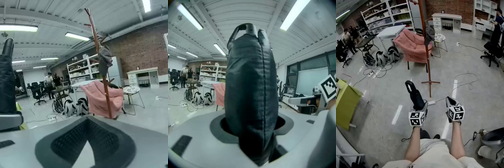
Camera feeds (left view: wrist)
What depth would a depth sensor at the camera report for the coat rack at (107, 92) in metres?
=> 0.74
Could you estimate how much farther the spot at pixel (58, 35) is from the camera than the spot at pixel (52, 116) in metres?
=> 0.66
How far is the coat rack at (107, 92) from the spot at pixel (121, 59) in metres?
=> 3.31
Of the spot at pixel (118, 73) and the spot at pixel (89, 6), which has the smaller depth?
=> spot at pixel (89, 6)
